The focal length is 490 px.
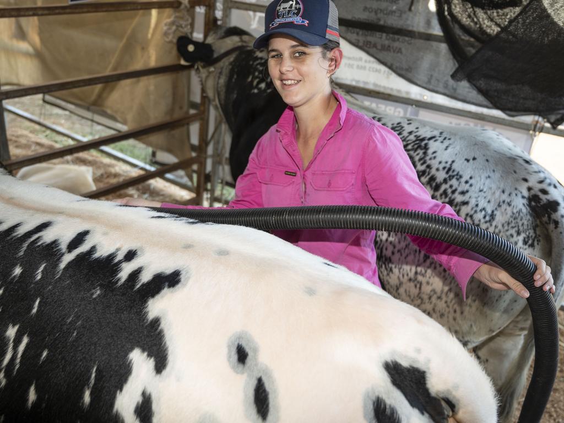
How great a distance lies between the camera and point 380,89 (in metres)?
3.34

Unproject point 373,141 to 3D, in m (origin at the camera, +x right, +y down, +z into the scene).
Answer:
(0.27, -0.21, 1.45)

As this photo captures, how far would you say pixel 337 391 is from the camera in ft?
2.46

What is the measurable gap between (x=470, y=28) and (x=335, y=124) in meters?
1.71

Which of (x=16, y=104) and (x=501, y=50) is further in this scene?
(x=16, y=104)

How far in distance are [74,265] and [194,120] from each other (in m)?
3.08

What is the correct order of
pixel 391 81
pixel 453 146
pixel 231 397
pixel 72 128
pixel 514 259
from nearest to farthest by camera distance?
1. pixel 231 397
2. pixel 514 259
3. pixel 453 146
4. pixel 391 81
5. pixel 72 128

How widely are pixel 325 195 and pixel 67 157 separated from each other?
15.1 feet

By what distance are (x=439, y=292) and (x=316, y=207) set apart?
111cm

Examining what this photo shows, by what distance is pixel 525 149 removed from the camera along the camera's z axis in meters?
3.07

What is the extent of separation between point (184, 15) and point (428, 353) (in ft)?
11.2

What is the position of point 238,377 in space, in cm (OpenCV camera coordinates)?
(-7, 27, 80)

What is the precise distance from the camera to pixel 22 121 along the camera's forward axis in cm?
621

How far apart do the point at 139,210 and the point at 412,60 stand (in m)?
2.47

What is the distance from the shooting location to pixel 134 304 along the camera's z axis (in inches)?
36.3

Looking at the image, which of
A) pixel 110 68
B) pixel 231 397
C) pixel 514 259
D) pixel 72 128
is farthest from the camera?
pixel 72 128

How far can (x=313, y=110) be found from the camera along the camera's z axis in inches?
61.8

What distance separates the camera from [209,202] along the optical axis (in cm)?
441

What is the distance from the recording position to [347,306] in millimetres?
799

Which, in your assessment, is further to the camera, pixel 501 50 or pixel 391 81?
pixel 391 81

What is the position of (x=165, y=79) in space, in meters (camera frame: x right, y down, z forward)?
(-0.91, -1.03, 3.82)

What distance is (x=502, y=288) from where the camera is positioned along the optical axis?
127 cm

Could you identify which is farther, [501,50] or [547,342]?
[501,50]
